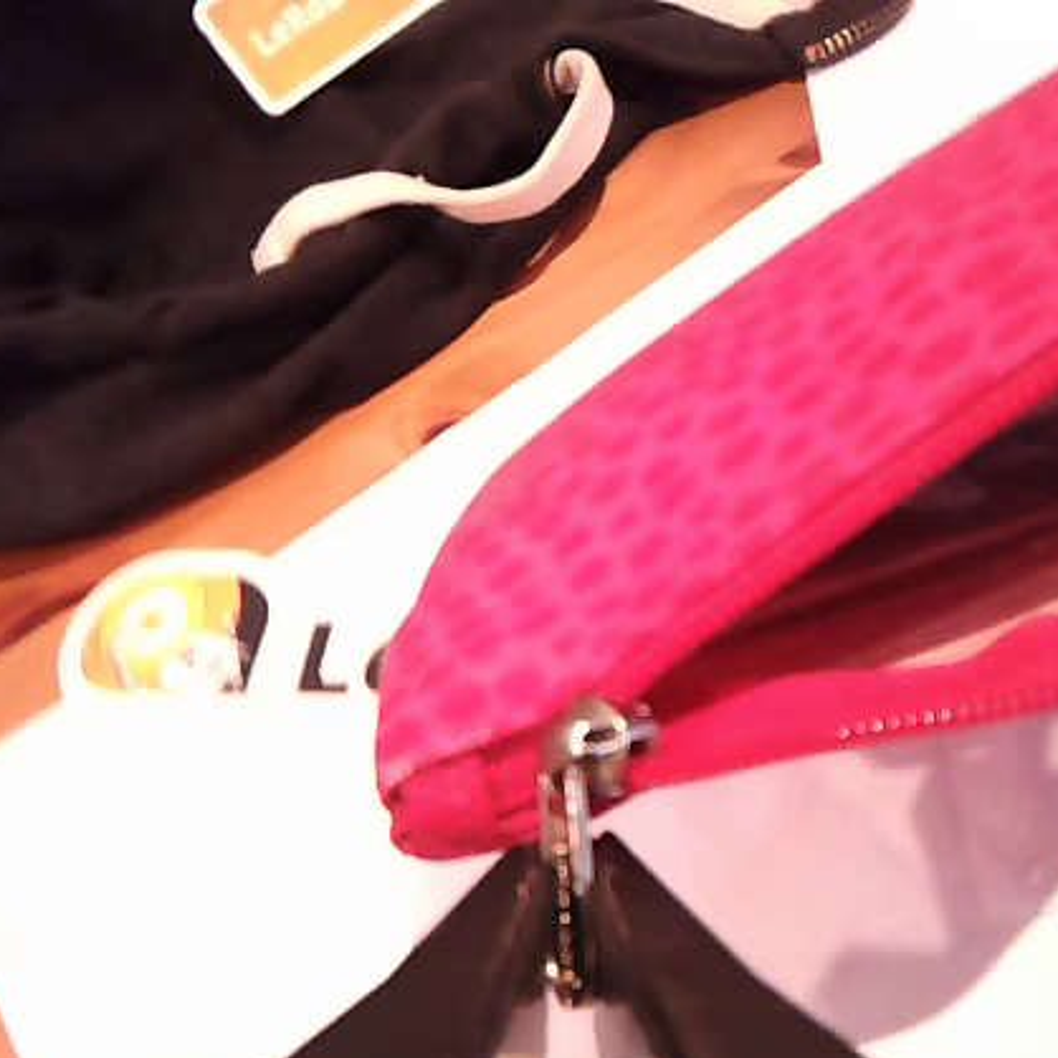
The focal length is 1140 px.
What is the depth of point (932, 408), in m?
0.11
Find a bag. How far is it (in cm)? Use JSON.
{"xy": [801, 520], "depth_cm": 11.5}
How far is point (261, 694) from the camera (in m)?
0.25
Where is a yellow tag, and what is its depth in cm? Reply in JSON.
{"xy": [284, 49], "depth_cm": 32.4}
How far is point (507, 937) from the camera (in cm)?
10.4
